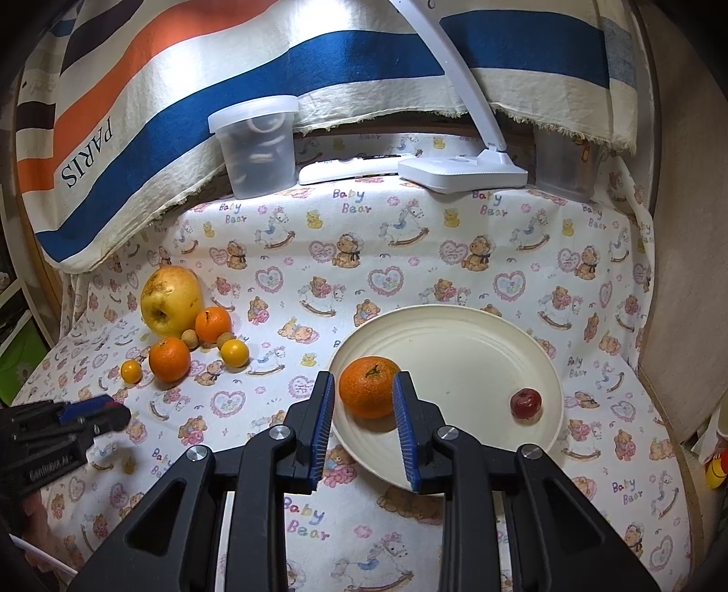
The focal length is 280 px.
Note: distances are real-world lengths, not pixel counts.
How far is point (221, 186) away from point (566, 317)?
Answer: Estimated: 439 mm.
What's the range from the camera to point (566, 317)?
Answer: That's 240 mm.
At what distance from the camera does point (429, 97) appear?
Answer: Looks like 266 mm.
